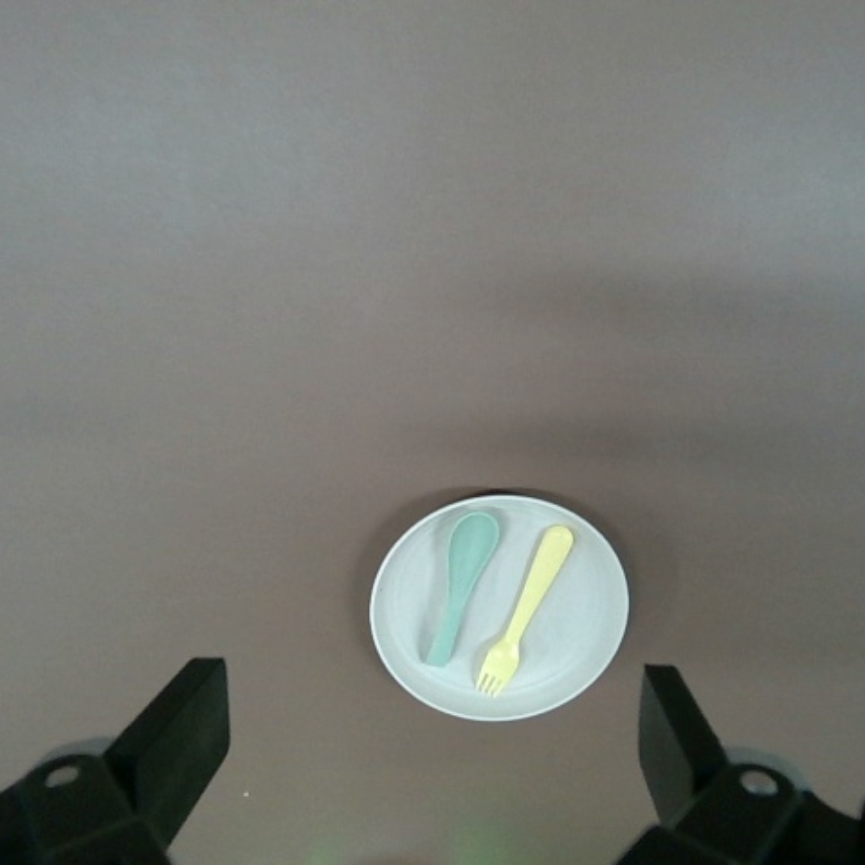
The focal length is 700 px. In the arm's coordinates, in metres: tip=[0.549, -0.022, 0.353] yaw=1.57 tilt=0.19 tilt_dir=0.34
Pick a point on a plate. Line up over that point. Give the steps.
Plate: pixel (575, 629)
Going straight down, the gripper lands at: (433, 398)
Gap right in the picture ≈ 0.109 m
Gap up in the picture ≈ -0.195 m
Picture right, in the arm's axes = (cos(yaw), sin(yaw)) = (cos(1.57), sin(1.57)) = (0.001, 1.000)
Picture up, in the arm's axes = (-sin(yaw), cos(yaw)) = (-1.000, 0.001)
Move = gap right * picture right + gap up * picture up = 0.109 * (0.001, 1.000) + (-0.195) * (-1.000, 0.001) = (0.195, 0.109) m
New position = tip + move = (0.549, -0.022) + (0.195, 0.109) = (0.744, 0.087) m
Length of the move = sqrt(0.195^2 + 0.109^2) = 0.223 m
Lined up to begin with (within 0.02 m)? 0.223 >= 0.02, so no
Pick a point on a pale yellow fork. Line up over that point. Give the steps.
Pale yellow fork: pixel (503, 658)
Going straight down, the gripper lands at: (433, 398)
Gap right in the picture ≈ 0.049 m
Gap up in the picture ≈ -0.213 m
Picture right, in the arm's axes = (cos(yaw), sin(yaw)) = (cos(1.57), sin(1.57)) = (0.001, 1.000)
Picture up, in the arm's axes = (-sin(yaw), cos(yaw)) = (-1.000, 0.001)
Move = gap right * picture right + gap up * picture up = 0.049 * (0.001, 1.000) + (-0.213) * (-1.000, 0.001) = (0.213, 0.049) m
New position = tip + move = (0.549, -0.022) + (0.213, 0.049) = (0.762, 0.027) m
Length of the move = sqrt(0.213^2 + 0.049^2) = 0.219 m
Lined up to begin with (within 0.02 m)? 0.219 >= 0.02, so no
